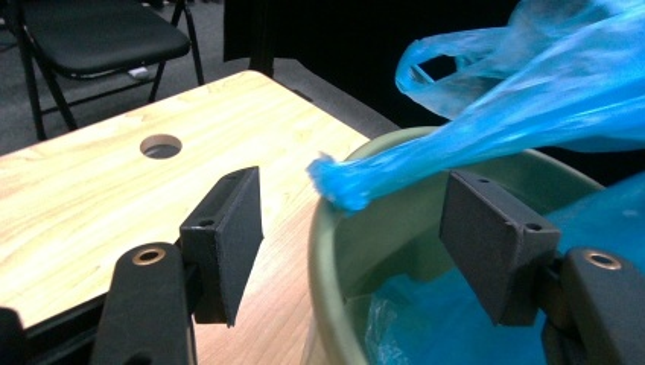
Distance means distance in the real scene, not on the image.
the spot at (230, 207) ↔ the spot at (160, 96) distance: 154.7 centimeters
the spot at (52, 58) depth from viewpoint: 78.2 centimeters
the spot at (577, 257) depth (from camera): 6.1 centimeters
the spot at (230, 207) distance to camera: 8.0 centimeters
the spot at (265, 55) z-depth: 139.5 centimeters
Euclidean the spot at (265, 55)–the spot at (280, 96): 93.1 centimeters
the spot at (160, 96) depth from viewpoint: 142.1 centimeters
